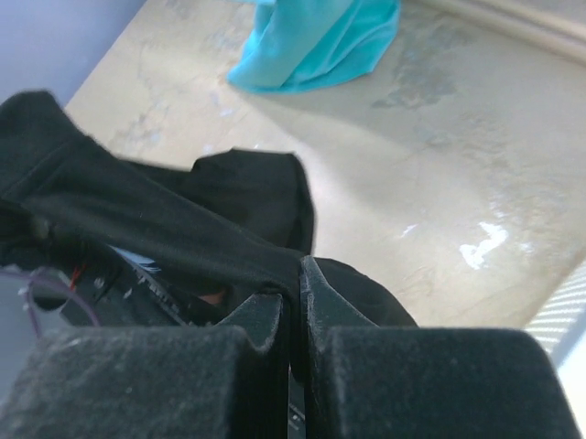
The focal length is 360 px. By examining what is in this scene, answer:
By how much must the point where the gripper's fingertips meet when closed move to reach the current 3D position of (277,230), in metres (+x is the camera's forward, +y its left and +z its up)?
(0.318, 0.026, 0.009)

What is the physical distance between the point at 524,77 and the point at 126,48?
2.242 ft

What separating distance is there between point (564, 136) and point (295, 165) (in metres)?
0.34

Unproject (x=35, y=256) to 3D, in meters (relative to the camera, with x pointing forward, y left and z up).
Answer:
(0.486, 0.362, -0.044)

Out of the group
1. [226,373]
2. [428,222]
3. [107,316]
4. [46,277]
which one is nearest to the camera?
[226,373]

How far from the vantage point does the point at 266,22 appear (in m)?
0.39

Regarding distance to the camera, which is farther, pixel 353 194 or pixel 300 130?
pixel 300 130

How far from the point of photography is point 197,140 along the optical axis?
23.02 inches

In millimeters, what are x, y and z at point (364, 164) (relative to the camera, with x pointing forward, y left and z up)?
(499, -91, 84)

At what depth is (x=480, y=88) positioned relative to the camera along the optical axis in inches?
19.04

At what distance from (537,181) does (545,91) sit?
0.13 metres

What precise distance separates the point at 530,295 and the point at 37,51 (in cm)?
87.1

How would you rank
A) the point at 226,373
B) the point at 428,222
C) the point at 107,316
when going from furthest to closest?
the point at 107,316, the point at 428,222, the point at 226,373

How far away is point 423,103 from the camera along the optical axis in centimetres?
49.9

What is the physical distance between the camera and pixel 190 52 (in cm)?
63.9

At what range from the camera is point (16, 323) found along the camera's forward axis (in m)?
0.58

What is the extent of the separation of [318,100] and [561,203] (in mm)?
350

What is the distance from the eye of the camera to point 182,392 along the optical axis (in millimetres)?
31

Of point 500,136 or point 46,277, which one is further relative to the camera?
point 46,277

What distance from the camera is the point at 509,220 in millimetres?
432

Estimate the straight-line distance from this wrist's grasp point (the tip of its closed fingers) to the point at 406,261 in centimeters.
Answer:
33.3

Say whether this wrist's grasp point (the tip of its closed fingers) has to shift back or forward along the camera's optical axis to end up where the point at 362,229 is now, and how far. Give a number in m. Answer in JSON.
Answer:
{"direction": "forward", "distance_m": 0.327}

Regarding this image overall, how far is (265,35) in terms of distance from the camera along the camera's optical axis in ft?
1.32

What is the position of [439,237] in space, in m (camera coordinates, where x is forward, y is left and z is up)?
(0.449, -0.176, -0.016)

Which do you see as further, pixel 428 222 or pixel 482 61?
pixel 482 61

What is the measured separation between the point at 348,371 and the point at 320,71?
0.55 metres

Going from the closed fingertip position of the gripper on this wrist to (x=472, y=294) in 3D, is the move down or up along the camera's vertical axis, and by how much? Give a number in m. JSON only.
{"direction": "down", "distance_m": 0.067}
